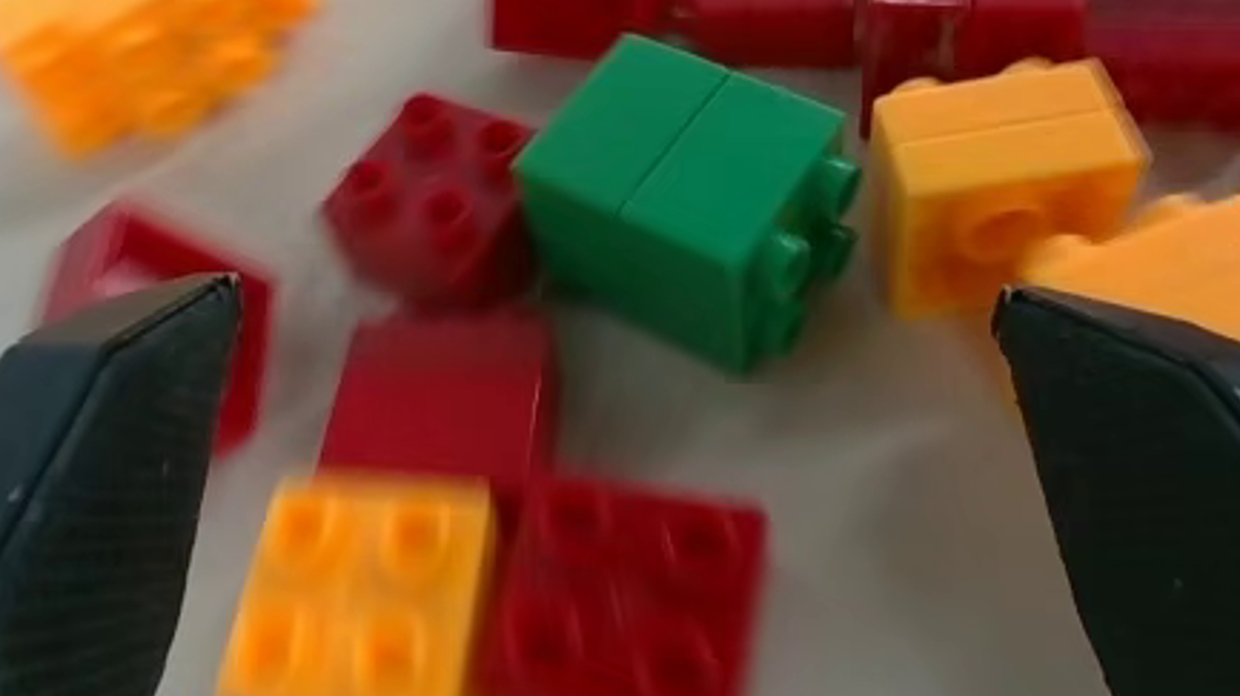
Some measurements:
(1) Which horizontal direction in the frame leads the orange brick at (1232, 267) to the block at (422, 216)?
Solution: left
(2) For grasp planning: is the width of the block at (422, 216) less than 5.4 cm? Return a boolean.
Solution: True
